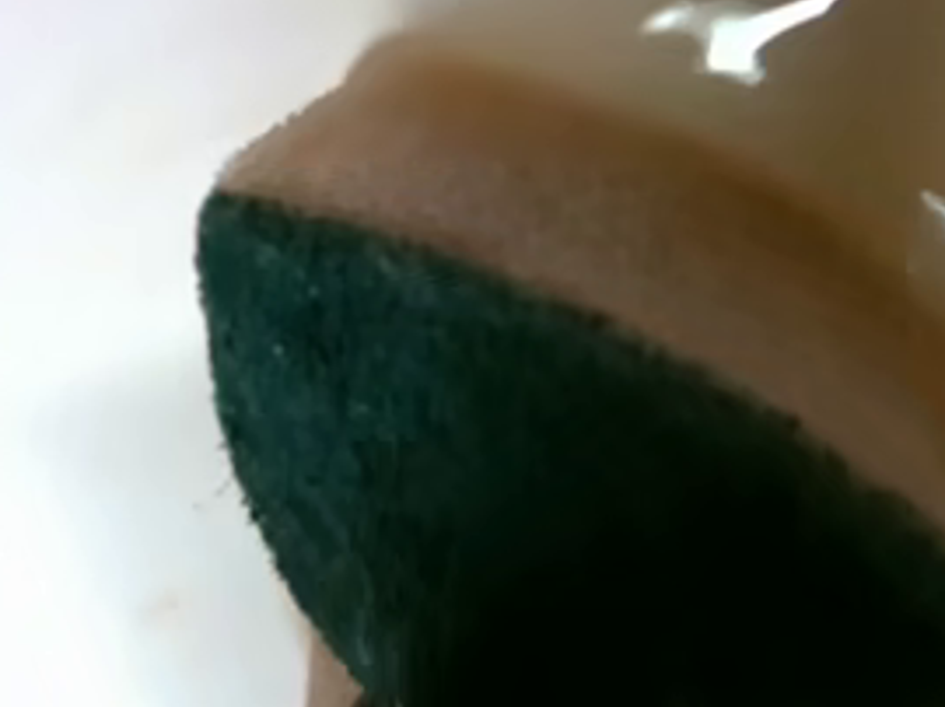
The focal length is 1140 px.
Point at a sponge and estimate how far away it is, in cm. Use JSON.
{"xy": [673, 505], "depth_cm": 7.2}
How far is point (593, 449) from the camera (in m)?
0.072
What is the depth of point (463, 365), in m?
0.073
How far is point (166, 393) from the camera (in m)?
0.104
